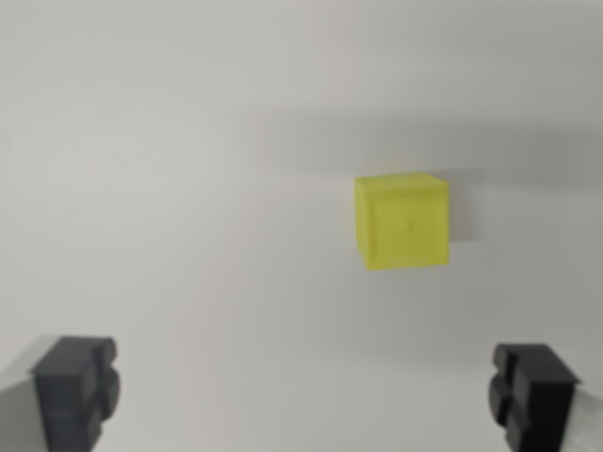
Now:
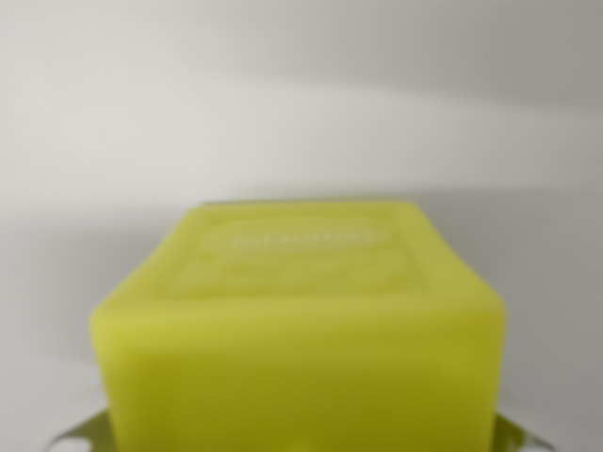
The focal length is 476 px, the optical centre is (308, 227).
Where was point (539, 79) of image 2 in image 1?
[464, 127]
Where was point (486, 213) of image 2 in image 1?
[452, 171]
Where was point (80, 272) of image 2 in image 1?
[313, 199]
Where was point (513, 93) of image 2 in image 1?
[457, 132]
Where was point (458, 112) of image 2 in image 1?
[440, 138]
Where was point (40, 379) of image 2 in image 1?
[295, 241]
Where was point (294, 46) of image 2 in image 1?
[387, 121]
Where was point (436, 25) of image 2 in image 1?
[431, 113]
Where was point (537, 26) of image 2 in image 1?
[462, 111]
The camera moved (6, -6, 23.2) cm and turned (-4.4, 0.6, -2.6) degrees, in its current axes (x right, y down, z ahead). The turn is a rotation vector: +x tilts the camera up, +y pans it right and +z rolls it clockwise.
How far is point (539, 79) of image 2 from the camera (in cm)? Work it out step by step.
In image 1: (464, 127)
Lens distortion: small
With the camera's turn undone = (464, 127) rotated by (4.4, -0.6, 2.6) degrees = (467, 96)
Disparity in x = 467 - 539 = -72 px
Pixels from centre = 467 - 308 = 159 px
Depth = (focal length * move right - pixels from centre * move ahead) / disparity = (476 * 6 - 159 * 23.2) / (-72) = (2856 - 3688.8) / (-72) = -832.8 / (-72) = 11.6 cm
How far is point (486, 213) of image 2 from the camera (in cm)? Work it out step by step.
In image 1: (452, 171)
Lens distortion: small
With the camera's turn undone = (452, 171) rotated by (4.4, -0.6, 2.6) degrees = (451, 140)
Disparity in y = 140 - 213 = -73 px
Pixels from centre = 140 - 227 = -87 px
Depth = (focal length * move down - pixels from centre * move ahead) / disparity = (476 * (-6) - (-87) * 23.2) / (-73) = (-2856 - (-2018.4)) / (-73) = -837.6 / (-73) = 11.5 cm
